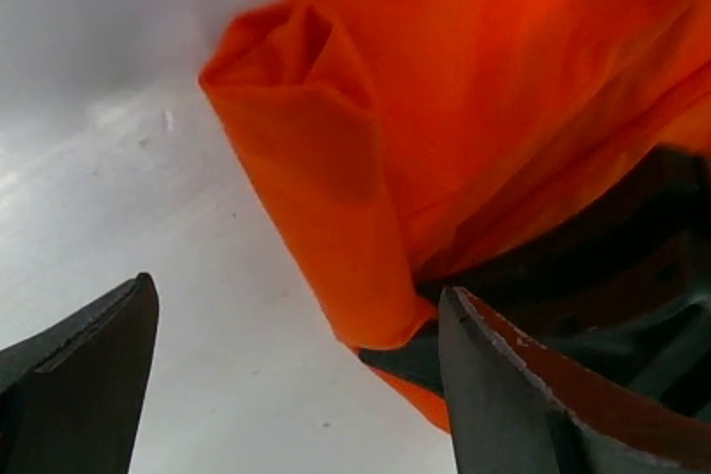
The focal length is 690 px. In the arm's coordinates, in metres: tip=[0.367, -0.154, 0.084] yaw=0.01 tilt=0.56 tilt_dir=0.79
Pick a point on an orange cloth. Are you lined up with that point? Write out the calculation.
Orange cloth: pixel (449, 91)
Going straight down, the gripper lands at: (210, 173)
Gap right in the image ≈ 0.079 m
Gap up in the image ≈ 0.017 m
Image right, in the arm's axes = (cos(yaw), sin(yaw)) = (cos(0.01), sin(0.01)) = (1.000, 0.010)
Image up, in the arm's axes = (-sin(yaw), cos(yaw)) = (-0.010, 1.000)
Move = gap right × image right + gap up × image up = 0.079 × (1.000, 0.010) + 0.017 × (-0.010, 1.000) = (0.079, 0.018) m
Goal = tip + move = (0.367, -0.154) + (0.079, 0.018) = (0.446, -0.136) m
Distance to move = √(0.079² + 0.018²) = 0.081 m
Lined up (within 0.02 m)? 0.081 ≥ 0.02, so no
